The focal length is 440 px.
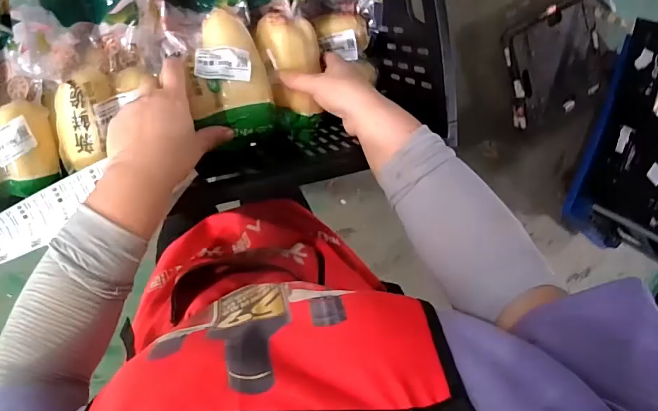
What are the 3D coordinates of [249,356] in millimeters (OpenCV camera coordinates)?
(-42, 85, 234)

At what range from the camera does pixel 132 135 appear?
1.099ft

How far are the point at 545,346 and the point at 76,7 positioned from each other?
52.9 centimetres

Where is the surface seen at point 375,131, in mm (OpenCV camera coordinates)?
(46, -68, 410)

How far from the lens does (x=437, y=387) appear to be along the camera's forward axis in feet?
0.69

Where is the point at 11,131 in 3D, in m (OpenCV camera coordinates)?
(-0.332, -0.081, 0.367)

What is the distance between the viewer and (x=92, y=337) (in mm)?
291

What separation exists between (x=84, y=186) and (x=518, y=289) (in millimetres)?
413

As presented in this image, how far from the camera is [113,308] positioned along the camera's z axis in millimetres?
313

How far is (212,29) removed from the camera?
442 mm

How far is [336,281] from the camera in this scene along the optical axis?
49.0cm

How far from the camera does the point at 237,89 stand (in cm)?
43.6

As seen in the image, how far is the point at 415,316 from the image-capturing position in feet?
0.85

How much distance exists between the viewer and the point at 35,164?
0.39 meters
